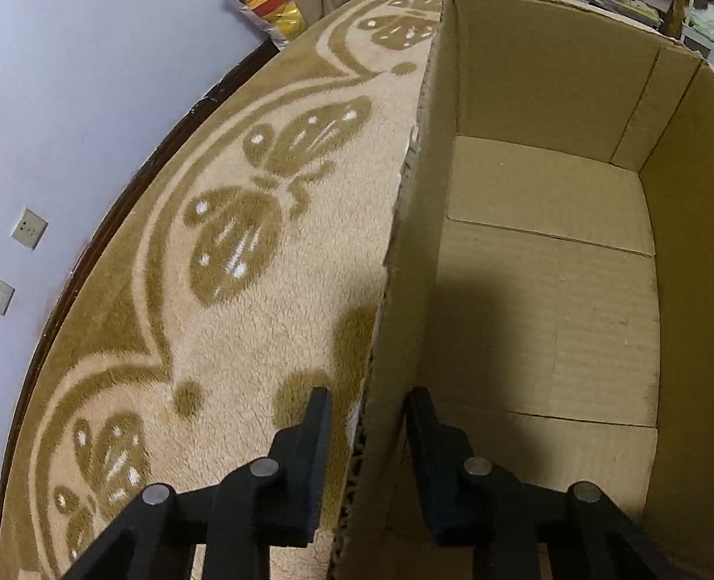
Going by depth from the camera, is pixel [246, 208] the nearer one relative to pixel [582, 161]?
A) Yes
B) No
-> B
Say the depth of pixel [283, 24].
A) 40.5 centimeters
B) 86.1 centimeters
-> B
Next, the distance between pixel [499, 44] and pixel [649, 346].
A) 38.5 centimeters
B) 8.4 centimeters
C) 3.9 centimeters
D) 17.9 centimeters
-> D
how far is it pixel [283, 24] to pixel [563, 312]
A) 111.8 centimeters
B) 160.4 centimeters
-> A
